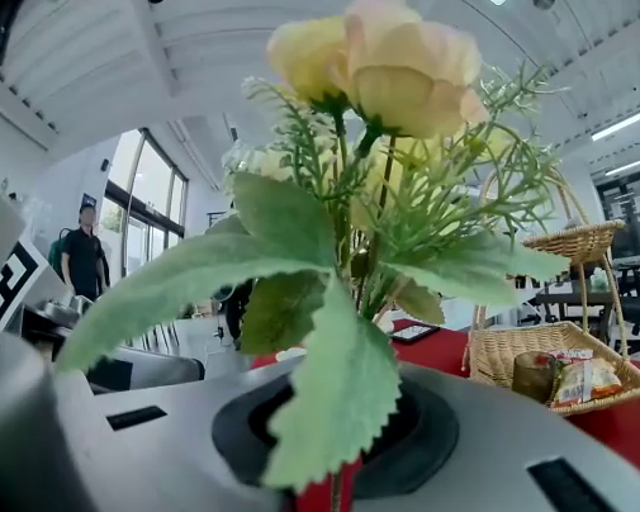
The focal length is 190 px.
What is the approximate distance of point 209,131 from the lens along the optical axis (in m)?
4.136

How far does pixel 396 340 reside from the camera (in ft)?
1.686

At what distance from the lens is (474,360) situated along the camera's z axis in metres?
0.208

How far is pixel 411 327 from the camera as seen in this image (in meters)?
0.582

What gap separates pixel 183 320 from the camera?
13.573 feet
